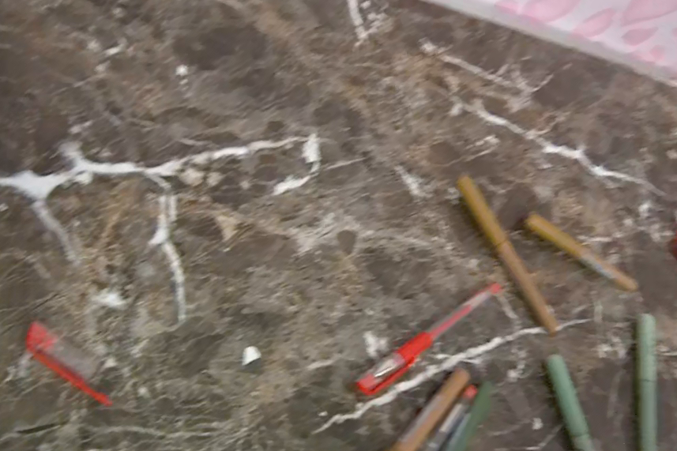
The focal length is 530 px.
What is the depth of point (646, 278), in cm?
51.5
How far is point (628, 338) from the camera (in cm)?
47.7
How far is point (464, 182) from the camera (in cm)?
41.7
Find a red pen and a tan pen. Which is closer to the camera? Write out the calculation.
Red pen: pixel (386, 372), depth ≈ 34.3 cm
Tan pen: pixel (475, 204), depth ≈ 41.7 cm
Comparison: 34.3 < 41.7
Closer to the camera: red pen
